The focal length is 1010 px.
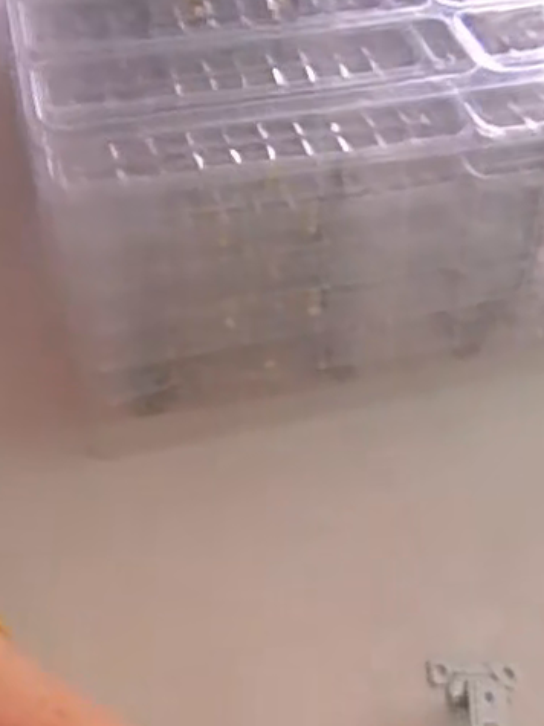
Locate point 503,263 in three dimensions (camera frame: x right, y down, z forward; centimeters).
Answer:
(10.5, -4.5, 44.9)

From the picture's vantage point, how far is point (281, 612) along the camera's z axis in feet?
1.320

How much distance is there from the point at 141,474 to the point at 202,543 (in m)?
0.044

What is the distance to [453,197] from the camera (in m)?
0.406

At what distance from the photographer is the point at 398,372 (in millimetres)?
488

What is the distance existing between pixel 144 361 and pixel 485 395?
161mm

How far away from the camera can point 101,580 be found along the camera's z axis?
412 millimetres

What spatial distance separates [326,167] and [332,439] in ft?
0.441

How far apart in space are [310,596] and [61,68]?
23.6 centimetres

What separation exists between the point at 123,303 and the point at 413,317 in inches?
5.03

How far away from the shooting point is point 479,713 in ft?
1.145

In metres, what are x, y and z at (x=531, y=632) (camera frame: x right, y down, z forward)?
(0.102, 0.105, 0.391)

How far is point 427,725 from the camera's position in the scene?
0.369 m

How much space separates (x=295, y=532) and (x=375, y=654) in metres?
0.064

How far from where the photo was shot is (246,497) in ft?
1.444

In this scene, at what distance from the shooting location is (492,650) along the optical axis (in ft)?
1.270

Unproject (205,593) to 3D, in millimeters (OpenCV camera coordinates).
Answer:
(-26, 93, 409)

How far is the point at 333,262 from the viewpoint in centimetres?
41.6
